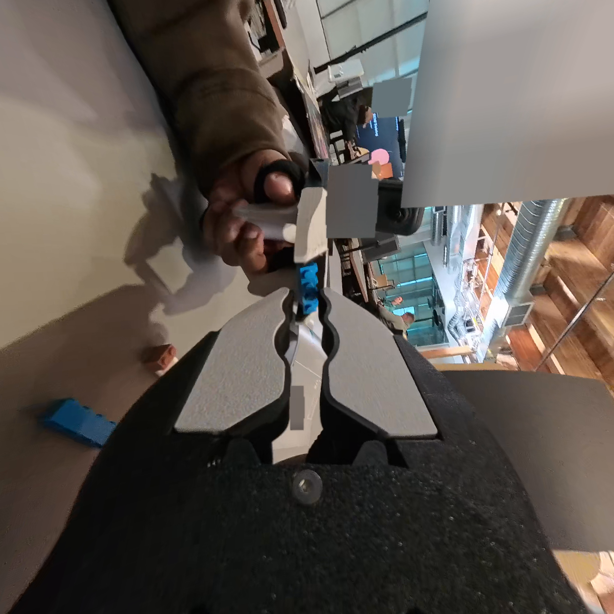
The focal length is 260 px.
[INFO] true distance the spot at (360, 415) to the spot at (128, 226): 0.191 m
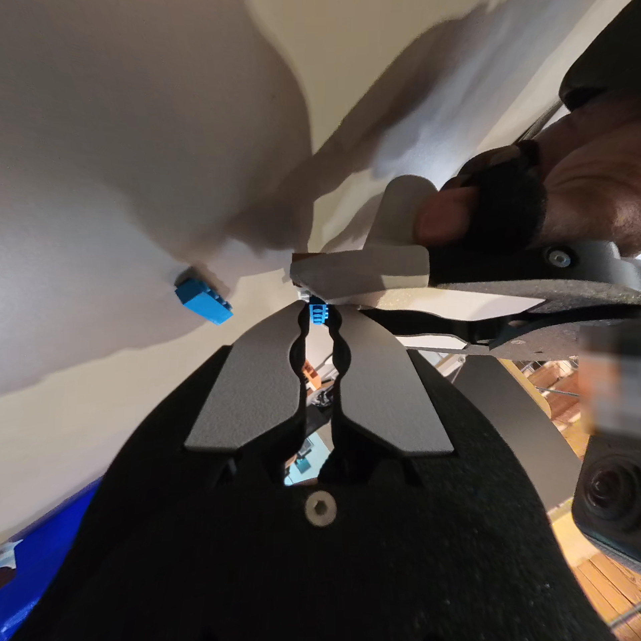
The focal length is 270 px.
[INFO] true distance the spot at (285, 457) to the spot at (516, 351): 0.128 m
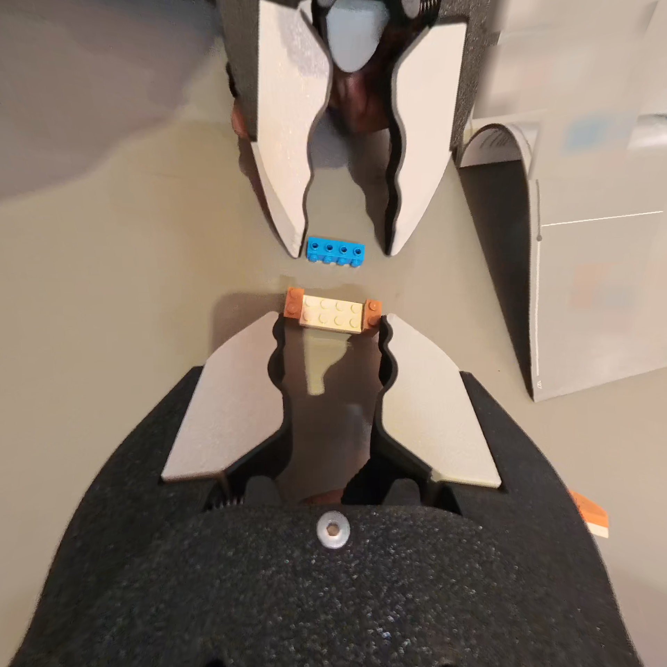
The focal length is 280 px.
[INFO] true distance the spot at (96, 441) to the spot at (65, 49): 0.225 m
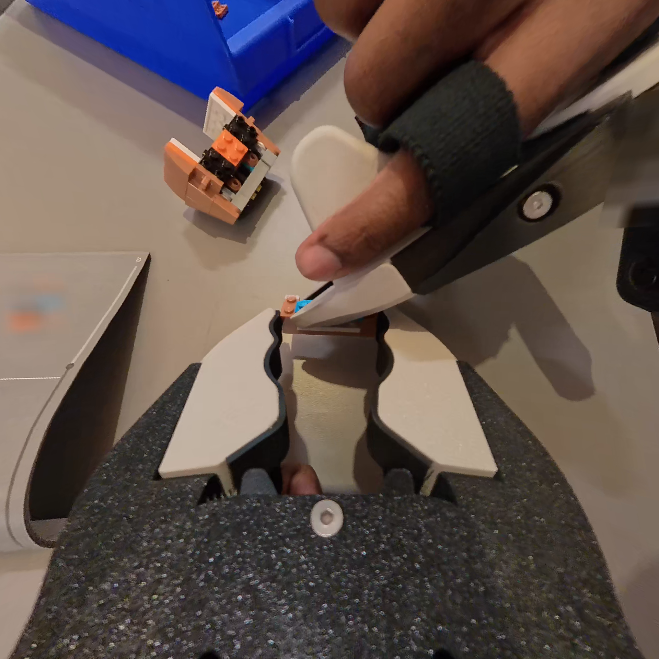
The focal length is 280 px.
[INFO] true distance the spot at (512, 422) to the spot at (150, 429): 0.093 m
